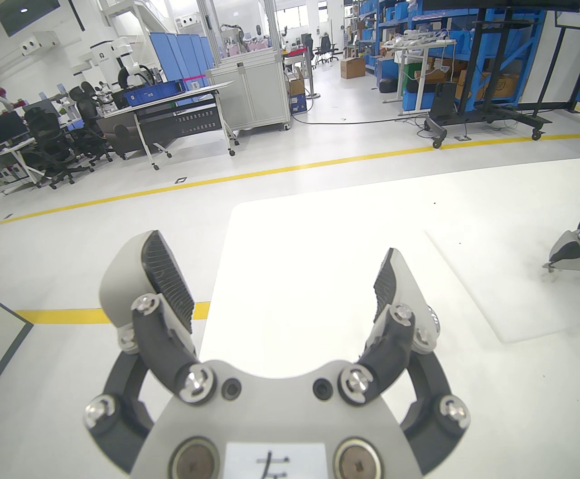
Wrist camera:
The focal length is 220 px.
Input: How far back from the lens is point (238, 12)? Answer in meters. Roughly is fine. Leave out the unit.
Output: 2.3
Input: How far back from the lens is the thin white mat at (498, 295)? Answer in meters. Roughly is fine. Leave out the unit.
Output: 0.3
Input: How far back from the lens is point (248, 134)? Answer in meters. Roughly is fine. Leave out the unit.
Output: 3.0
Input: How far back from the lens is point (491, 48)? Answer in meters. Roughly is fine. Leave out the unit.
Output: 1.6
Input: How far back from the lens is point (223, 180)? Answer in meters. Roughly is fine. Leave out the unit.
Output: 2.1
Input: How far back from the lens is point (326, 310)? Answer in meters. Roughly is fine. Leave out the unit.
Output: 0.3
